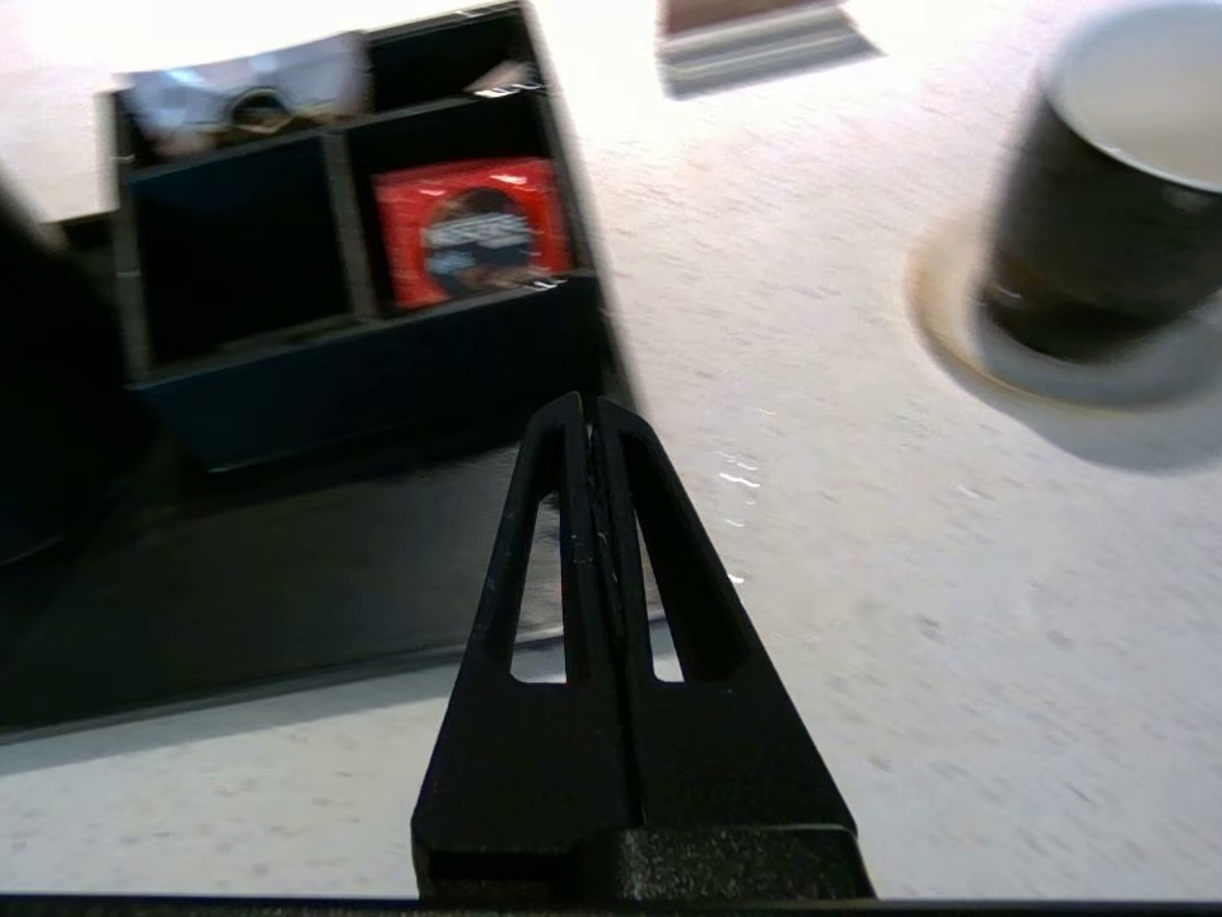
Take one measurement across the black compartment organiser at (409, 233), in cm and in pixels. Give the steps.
Real size ≈ 16.5 cm
Opposite edges: (119, 300), (575, 196)
Size in the image = √((575 − 119)² + (300 − 196)²) = 468 px
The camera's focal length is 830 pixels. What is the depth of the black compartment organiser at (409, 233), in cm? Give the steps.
Depth = focal length × real size / size in the image = 830 × 16.5 / 468 = 29.3 cm
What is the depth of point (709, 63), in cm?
42.0
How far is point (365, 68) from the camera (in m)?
0.31
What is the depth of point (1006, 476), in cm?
29.8
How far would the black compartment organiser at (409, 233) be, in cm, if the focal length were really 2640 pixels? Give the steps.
Depth = focal length × real size / size in the image = 2640 × 16.5 / 468 = 93.1 cm
